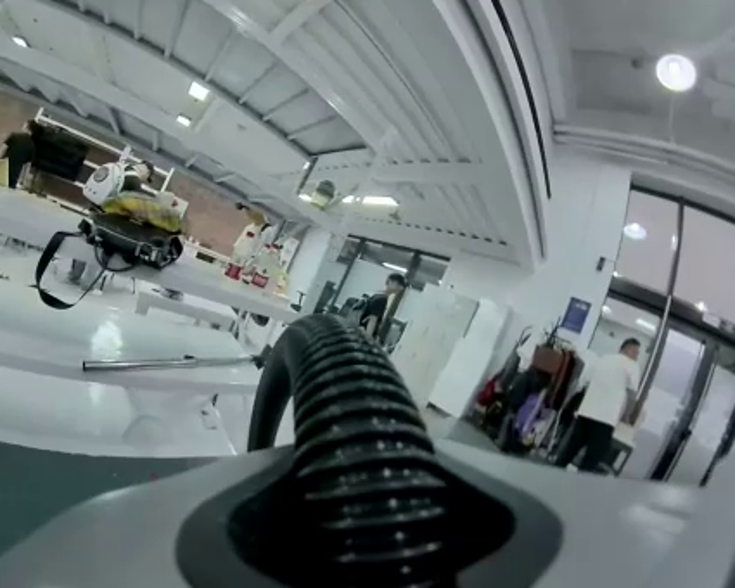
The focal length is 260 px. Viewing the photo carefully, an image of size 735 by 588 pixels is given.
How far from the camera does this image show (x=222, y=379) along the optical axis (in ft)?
3.101

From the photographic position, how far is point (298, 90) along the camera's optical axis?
3.018ft

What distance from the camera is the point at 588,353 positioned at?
8.754ft

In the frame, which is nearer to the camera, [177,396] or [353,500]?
[353,500]

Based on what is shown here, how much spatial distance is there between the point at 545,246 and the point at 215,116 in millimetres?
5268

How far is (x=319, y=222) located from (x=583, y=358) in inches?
138.21

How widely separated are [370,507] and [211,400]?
1877 mm

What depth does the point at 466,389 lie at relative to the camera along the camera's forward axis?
320.9 cm

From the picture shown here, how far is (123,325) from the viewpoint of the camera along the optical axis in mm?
877

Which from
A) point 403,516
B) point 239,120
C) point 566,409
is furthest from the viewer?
point 239,120

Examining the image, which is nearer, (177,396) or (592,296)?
(177,396)

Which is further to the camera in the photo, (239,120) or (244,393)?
(239,120)

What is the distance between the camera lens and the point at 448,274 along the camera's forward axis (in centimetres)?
444.9

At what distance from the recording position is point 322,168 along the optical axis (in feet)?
13.795

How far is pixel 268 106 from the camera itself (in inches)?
43.73

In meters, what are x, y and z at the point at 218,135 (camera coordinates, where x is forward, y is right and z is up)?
(4.016, -2.668, 2.928)

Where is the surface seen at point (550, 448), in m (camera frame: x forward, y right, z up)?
(2.676, 2.422, -1.984)

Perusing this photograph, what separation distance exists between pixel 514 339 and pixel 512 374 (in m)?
0.672

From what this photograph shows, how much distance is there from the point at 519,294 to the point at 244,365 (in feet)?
12.455

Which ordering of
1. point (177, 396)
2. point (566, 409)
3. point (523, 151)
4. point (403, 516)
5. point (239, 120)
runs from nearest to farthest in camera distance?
point (403, 516), point (177, 396), point (523, 151), point (566, 409), point (239, 120)

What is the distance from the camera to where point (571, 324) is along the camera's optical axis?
3.047 metres

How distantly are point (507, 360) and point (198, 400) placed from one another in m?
3.419

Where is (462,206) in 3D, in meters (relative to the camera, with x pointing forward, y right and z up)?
(3.484, 1.325, 1.233)
